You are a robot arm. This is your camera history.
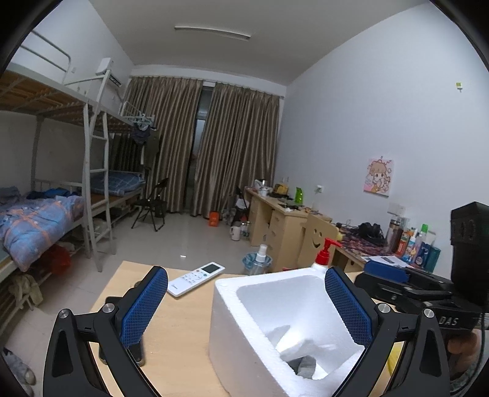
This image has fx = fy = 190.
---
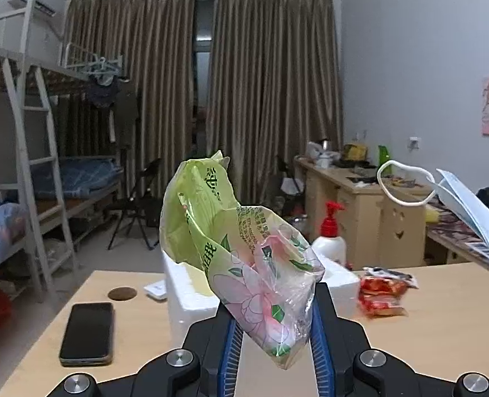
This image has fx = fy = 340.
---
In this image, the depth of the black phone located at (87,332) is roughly 0.46 metres.
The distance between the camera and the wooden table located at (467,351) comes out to 0.40 metres.
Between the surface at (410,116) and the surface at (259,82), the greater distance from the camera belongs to the surface at (259,82).
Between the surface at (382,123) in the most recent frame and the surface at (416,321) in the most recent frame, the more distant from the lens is the surface at (382,123) in the most recent frame.
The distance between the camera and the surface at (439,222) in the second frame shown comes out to 1.13 metres.
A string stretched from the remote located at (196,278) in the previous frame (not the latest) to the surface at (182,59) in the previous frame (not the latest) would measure 3.99 metres.
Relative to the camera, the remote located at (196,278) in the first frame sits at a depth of 0.44 metres.
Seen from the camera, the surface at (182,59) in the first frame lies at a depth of 2.62 metres.
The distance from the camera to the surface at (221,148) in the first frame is 3.37 metres.
